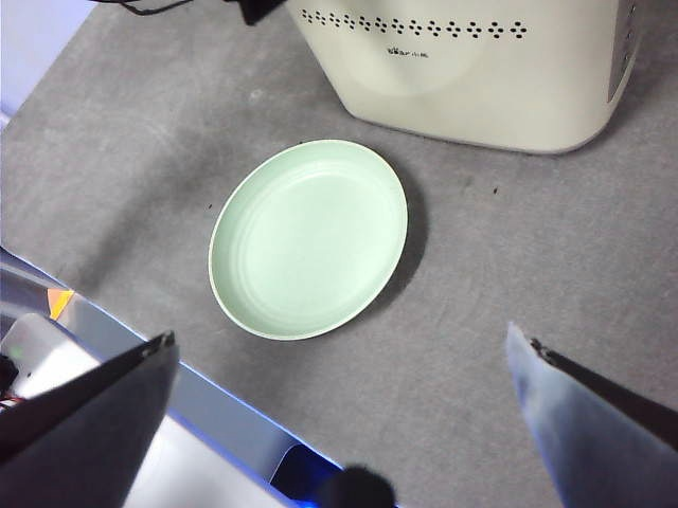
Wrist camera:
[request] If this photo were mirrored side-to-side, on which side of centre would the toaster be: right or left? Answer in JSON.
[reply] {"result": "left"}
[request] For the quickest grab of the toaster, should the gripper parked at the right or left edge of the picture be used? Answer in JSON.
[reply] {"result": "right"}
